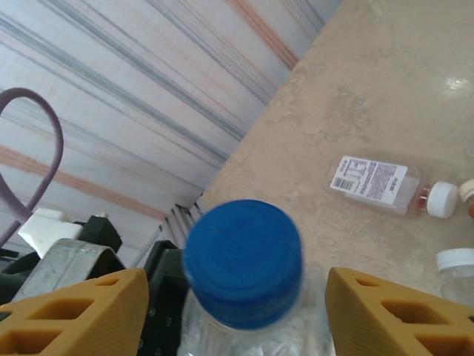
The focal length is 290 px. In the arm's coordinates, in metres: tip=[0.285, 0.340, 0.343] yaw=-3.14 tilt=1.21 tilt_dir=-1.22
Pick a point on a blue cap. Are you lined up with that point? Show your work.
Blue cap: at (242, 263)
Where the gripper would land if lowered straight down: (455, 349)
Error right in the picture ~ 0.001 m
Error up in the picture ~ 0.006 m
Picture right, in the arm's axes = (cos(yaw), sin(yaw)) = (cos(-3.14), sin(-3.14)) = (-1.000, -0.002)
Picture up, in the arm's axes = (-sin(yaw), cos(yaw)) = (0.002, -1.000)
Move = error right * picture right + error up * picture up = 0.001 * (-1.000, -0.002) + 0.006 * (0.002, -1.000) = (-0.001, -0.006) m
Target = tip + move = (0.285, 0.340) + (-0.001, -0.006) = (0.284, 0.334) m
Distance to move = sqrt((-0.001)**2 + (-0.006)**2) = 0.006 m
Lined up (within 0.02 m)? 0.006 < 0.02, so yes
